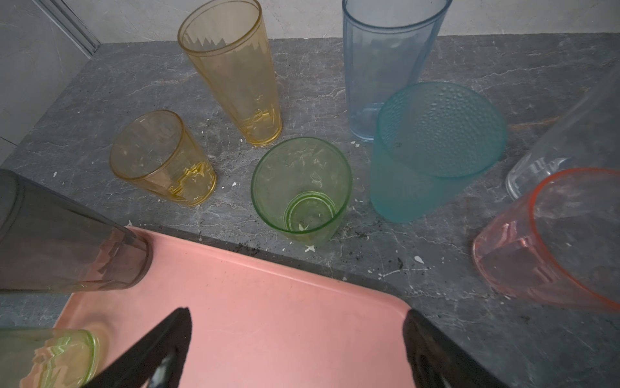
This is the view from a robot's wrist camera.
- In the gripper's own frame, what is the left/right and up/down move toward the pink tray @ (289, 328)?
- Left: 0.5 cm and down: 11.9 cm.
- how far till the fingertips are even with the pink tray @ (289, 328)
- Approx. 7.4 cm.
